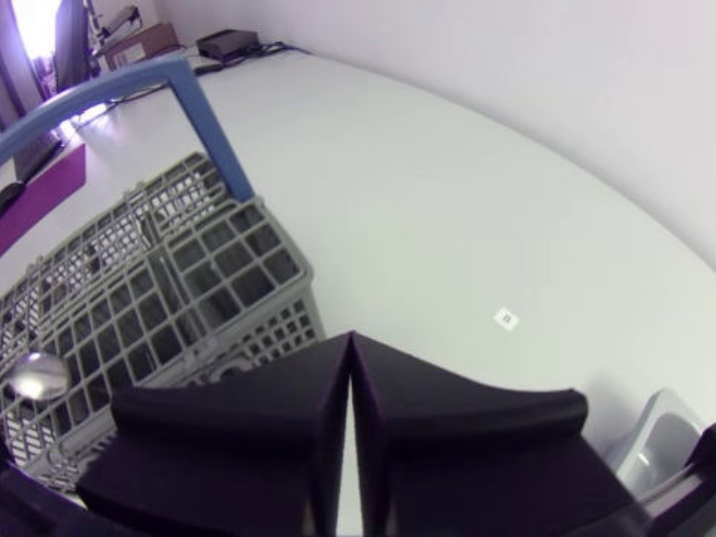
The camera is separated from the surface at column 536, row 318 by 24.7 cm.
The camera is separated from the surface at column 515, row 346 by 23.5 cm.
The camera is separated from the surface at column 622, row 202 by 31.9 cm.
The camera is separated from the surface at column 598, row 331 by 23.1 cm.
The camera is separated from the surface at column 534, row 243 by 29.2 cm.
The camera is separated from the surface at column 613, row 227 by 29.7 cm.
